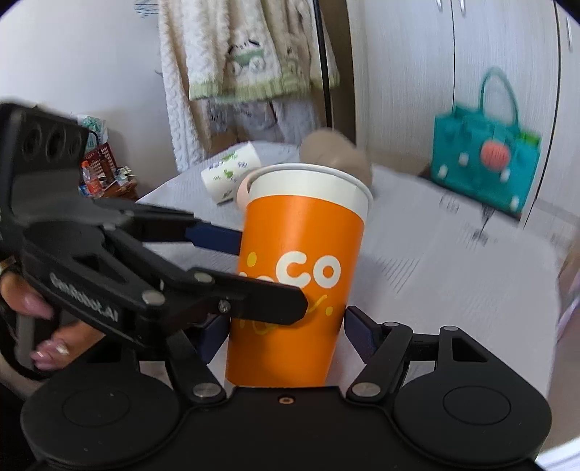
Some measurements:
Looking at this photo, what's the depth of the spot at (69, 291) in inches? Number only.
2.5
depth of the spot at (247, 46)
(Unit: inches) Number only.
23.3
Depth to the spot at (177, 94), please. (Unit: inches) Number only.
31.4
